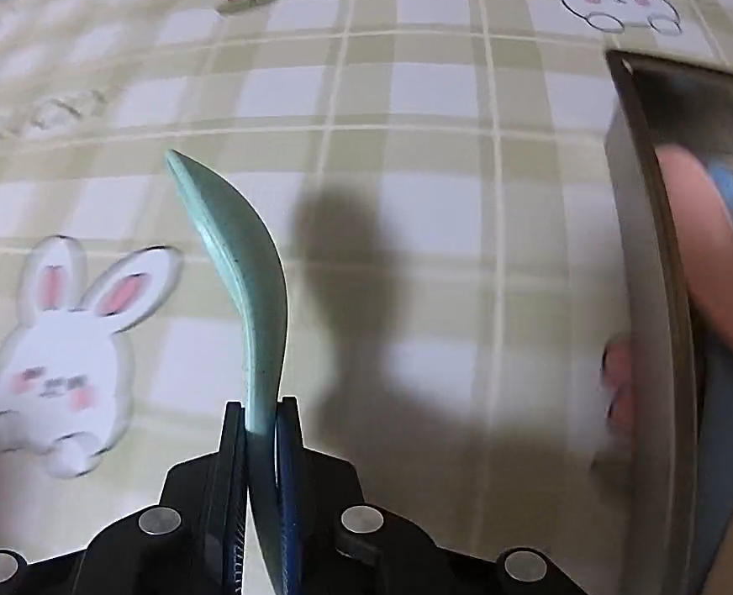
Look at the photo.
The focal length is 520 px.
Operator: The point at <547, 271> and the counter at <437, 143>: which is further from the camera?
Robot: The counter at <437, 143> is more distant.
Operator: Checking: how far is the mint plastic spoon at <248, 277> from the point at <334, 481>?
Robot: I'd say 4.7cm.
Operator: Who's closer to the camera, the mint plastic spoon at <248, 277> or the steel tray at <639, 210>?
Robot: The mint plastic spoon.
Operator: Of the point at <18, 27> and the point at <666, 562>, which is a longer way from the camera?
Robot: It would be the point at <18, 27>.
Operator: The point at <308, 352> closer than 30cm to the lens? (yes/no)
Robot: yes
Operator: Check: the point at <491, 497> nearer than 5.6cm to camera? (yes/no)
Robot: no
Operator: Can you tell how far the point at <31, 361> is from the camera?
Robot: The depth is 16.9cm.
